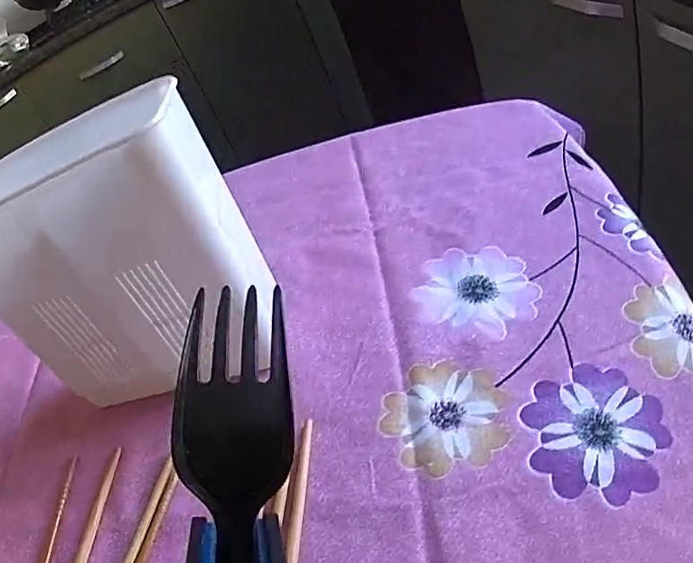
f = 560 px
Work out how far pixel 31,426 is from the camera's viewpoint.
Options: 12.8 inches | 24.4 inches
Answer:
12.8 inches
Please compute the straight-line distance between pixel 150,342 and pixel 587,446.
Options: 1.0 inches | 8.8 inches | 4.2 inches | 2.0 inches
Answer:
8.8 inches
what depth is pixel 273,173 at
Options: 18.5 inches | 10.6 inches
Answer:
18.5 inches
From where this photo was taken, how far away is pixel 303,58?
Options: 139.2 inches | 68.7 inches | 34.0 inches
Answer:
68.7 inches
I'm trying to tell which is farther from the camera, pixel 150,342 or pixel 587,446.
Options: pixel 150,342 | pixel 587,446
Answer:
pixel 150,342
